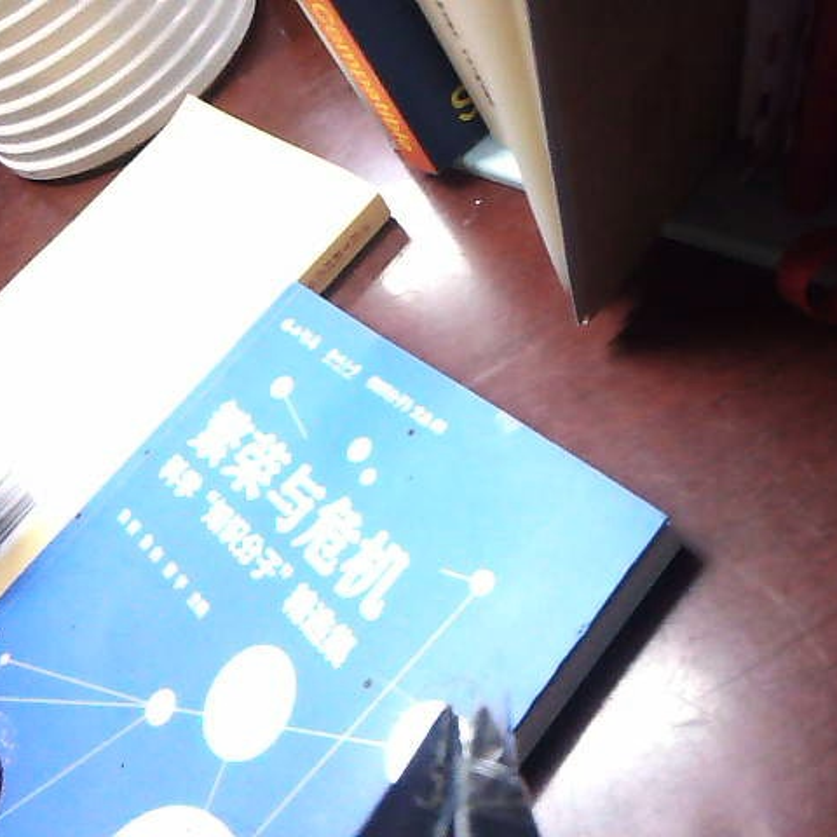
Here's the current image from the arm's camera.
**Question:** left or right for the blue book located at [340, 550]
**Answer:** Hmm, left.

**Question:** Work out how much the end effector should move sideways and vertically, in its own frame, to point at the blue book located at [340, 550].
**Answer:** The gripper should go 4.5 centimetres left and 6.3 centimetres down.

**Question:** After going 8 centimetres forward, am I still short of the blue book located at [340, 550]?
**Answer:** Yep.

